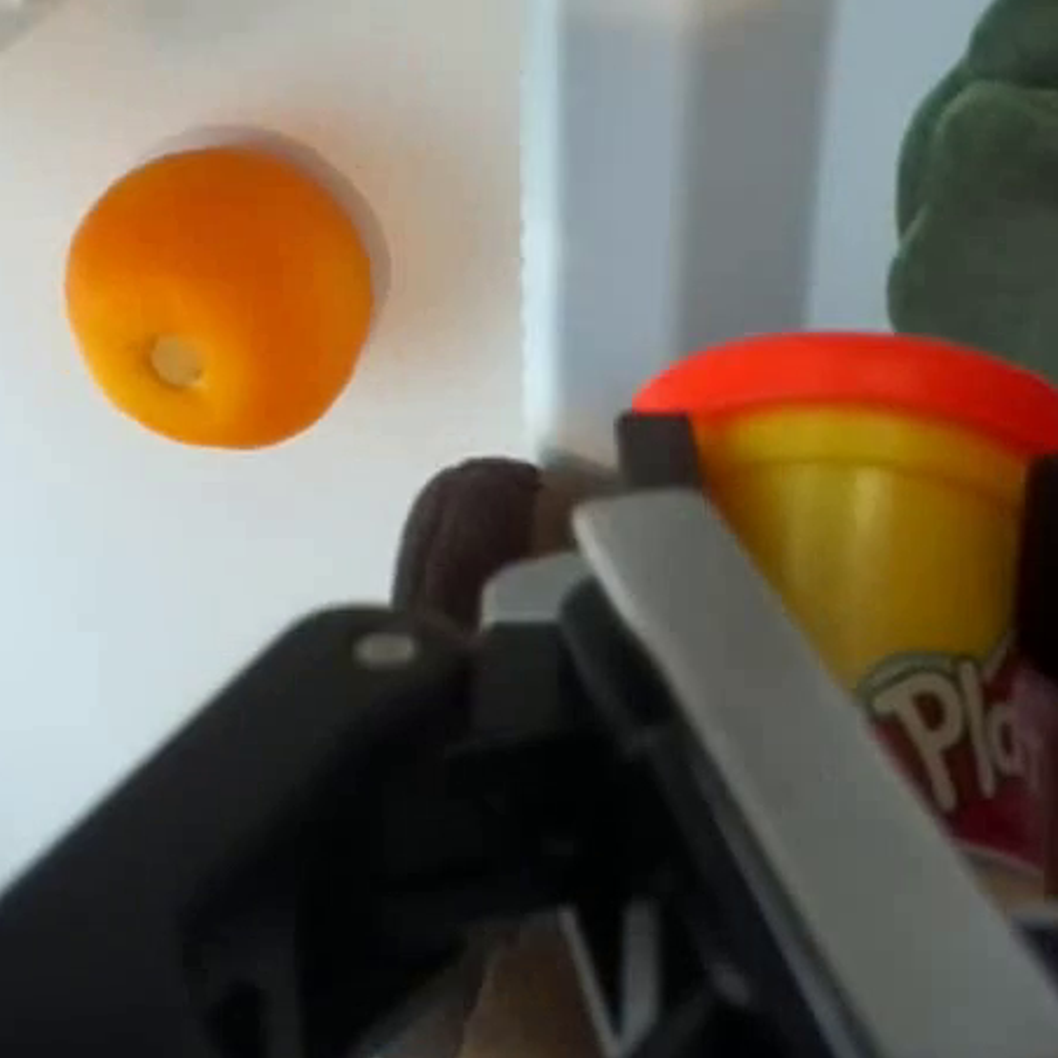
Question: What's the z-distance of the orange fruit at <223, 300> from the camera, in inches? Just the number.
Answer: 16.1

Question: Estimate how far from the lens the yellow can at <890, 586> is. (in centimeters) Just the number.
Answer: 14.7

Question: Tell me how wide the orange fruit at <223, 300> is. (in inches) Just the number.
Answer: 3.0

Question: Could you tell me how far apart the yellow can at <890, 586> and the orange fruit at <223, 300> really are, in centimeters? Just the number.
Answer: 28.5

